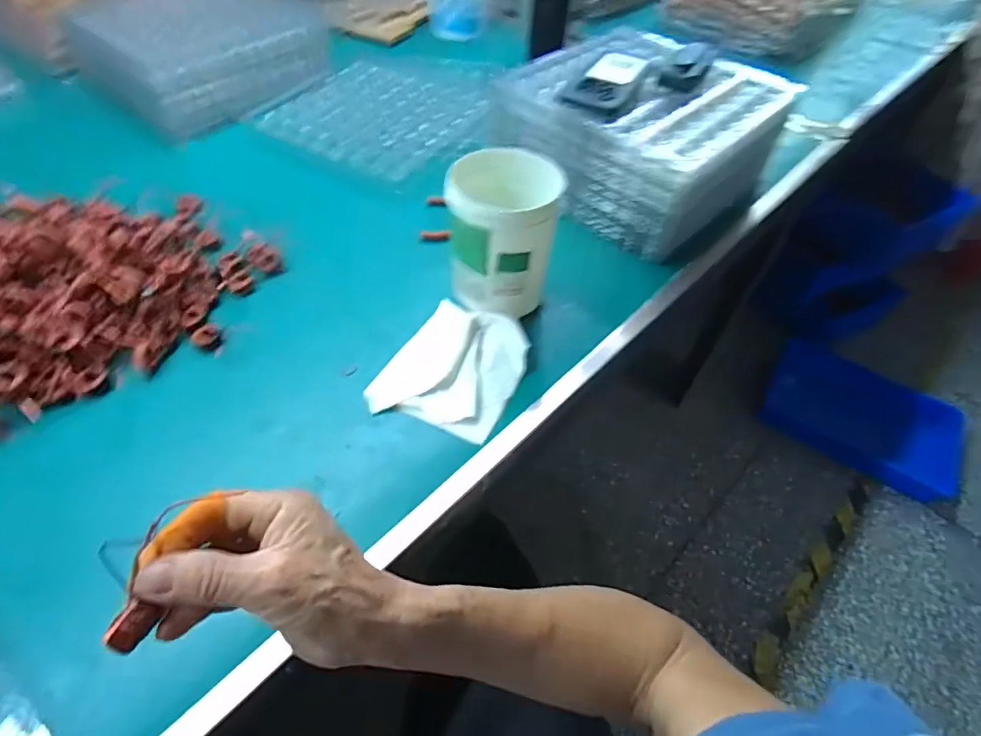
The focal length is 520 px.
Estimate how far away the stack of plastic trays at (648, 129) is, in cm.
68.4
